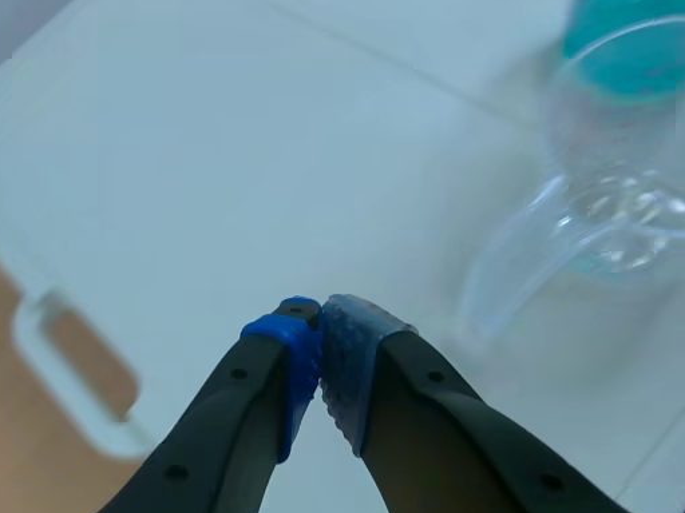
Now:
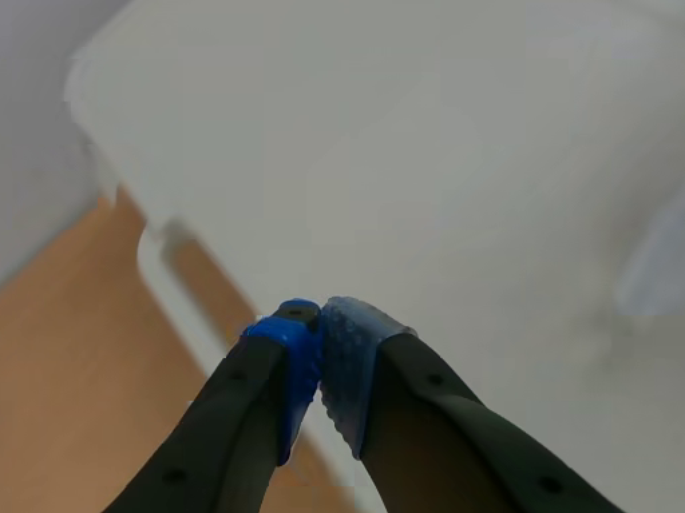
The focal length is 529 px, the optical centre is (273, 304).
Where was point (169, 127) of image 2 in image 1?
[42, 199]
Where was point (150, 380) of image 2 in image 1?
[40, 452]
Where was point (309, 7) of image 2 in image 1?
[174, 83]
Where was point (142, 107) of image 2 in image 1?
[13, 179]
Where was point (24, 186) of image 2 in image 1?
out of view
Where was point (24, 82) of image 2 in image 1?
out of view
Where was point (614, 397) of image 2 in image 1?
hidden
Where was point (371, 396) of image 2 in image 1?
on the gripper
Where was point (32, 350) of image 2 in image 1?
out of view
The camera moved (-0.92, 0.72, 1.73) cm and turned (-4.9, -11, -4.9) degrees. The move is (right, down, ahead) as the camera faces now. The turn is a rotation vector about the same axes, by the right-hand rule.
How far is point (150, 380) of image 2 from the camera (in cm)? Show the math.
In image 1: (40, 452)
Lens distortion: small
With the camera's turn undone = (40, 452) rotated by (4.9, 11, 4.9) degrees = (147, 382)
Parallax in x = 147 - 150 = -3 px, too small to triangulate
Depth ~ 56.4 cm
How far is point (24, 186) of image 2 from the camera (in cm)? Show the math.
In image 1: out of view, so can't triangulate
Depth ~ 63.5 cm
